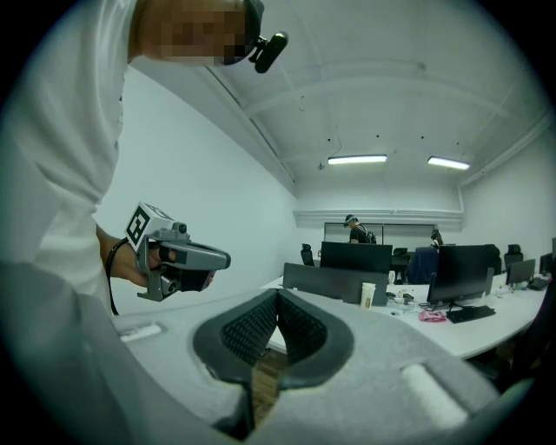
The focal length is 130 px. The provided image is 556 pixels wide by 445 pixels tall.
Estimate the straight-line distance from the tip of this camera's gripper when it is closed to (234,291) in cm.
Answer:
183.2

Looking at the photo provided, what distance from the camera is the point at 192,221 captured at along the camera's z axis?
115.1 cm

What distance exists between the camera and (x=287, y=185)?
12.820ft

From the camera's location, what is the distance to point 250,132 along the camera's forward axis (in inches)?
90.54

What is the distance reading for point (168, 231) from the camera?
185 millimetres

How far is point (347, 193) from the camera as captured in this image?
362.6cm

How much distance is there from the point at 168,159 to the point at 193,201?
45.9 cm

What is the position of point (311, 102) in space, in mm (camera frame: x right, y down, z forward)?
(587, -2153, 1819)

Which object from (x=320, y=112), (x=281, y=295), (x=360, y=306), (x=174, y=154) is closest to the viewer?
(x=281, y=295)

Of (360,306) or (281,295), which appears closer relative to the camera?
(281,295)

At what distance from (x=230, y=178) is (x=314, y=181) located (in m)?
3.217

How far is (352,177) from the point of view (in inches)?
142.74

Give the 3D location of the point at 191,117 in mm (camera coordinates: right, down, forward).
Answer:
(-951, -1144, 1045)

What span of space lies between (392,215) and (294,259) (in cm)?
308.7

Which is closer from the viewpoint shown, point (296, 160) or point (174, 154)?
point (174, 154)

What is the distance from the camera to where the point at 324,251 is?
1.122m

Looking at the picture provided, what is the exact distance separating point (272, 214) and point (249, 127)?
1.813 meters

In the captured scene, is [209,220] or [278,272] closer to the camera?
[209,220]

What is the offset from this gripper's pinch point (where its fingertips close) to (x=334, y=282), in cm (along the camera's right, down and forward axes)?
(44.1, 41.6, 82.4)

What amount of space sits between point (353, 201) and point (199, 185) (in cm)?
378.9

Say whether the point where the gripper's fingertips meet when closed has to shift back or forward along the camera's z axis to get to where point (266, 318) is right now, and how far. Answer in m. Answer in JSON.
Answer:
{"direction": "back", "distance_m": 0.022}

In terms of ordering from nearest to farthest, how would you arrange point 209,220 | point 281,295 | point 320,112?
1. point 281,295
2. point 209,220
3. point 320,112

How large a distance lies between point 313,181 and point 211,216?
11.984 ft

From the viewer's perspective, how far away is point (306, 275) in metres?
1.029

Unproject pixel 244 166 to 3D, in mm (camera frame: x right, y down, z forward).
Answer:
(-527, -866, 1901)

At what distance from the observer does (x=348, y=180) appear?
366.1 cm

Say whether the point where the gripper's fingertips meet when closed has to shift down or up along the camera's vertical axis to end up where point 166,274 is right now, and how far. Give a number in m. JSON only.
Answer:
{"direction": "down", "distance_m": 0.036}
